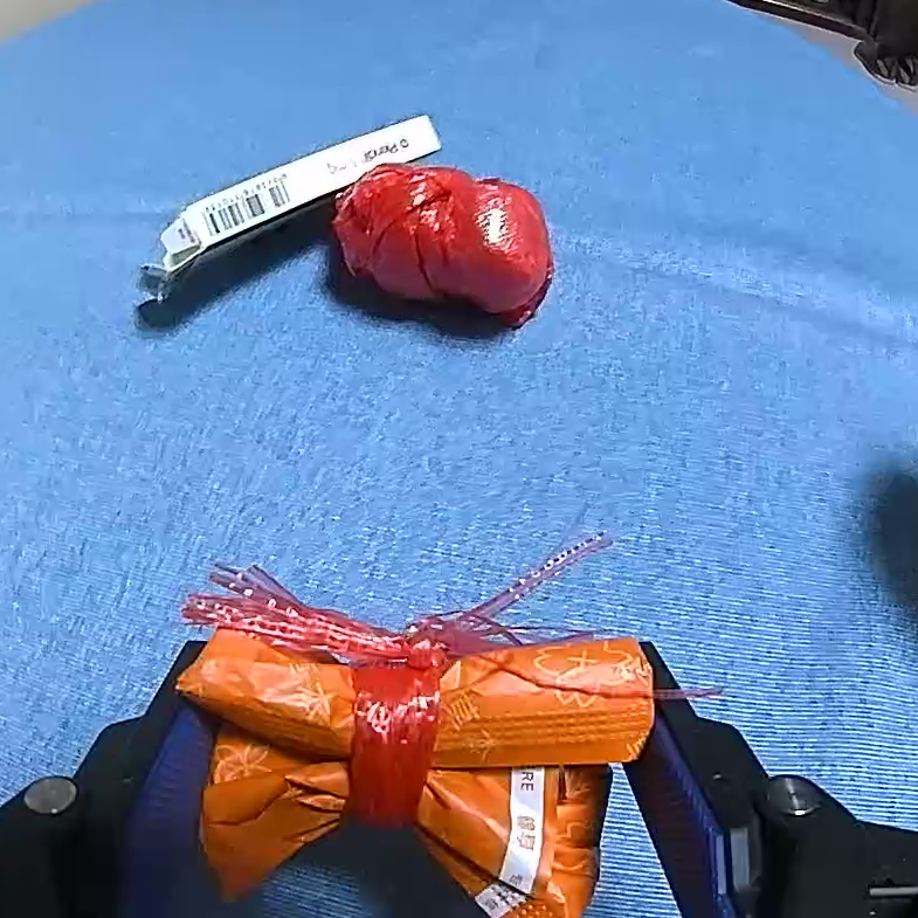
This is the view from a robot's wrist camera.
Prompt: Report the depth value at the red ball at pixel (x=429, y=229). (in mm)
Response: 221 mm

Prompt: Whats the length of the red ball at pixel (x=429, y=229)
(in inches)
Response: 2.9 in

